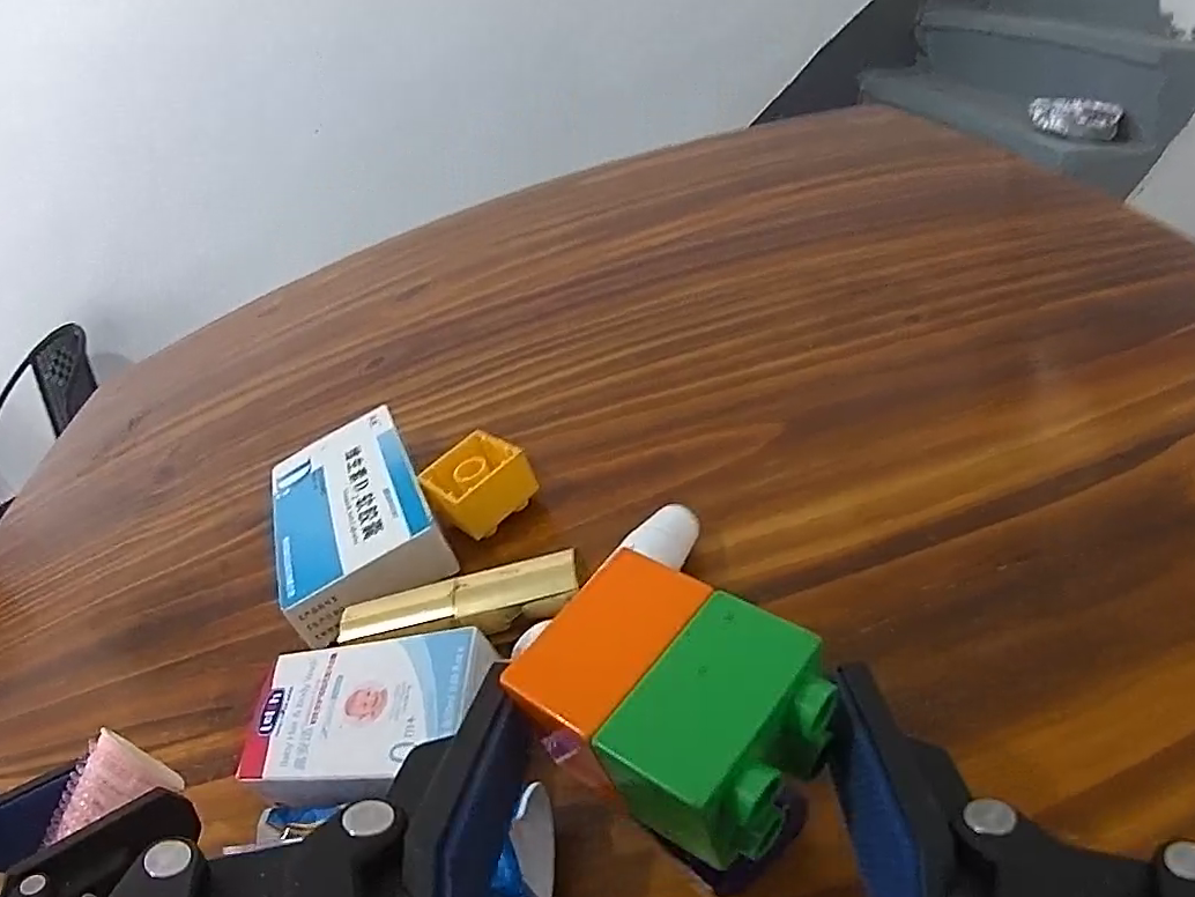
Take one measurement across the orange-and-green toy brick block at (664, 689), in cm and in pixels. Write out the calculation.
Real span: about 4.6 cm
Edge pixels: (553, 620), (803, 776)
Span in the image = sqrt((803 - 553)^2 + (776 - 620)^2) = 295 px
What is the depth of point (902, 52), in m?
1.606
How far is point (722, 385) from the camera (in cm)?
29.4
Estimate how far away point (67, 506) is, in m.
0.412
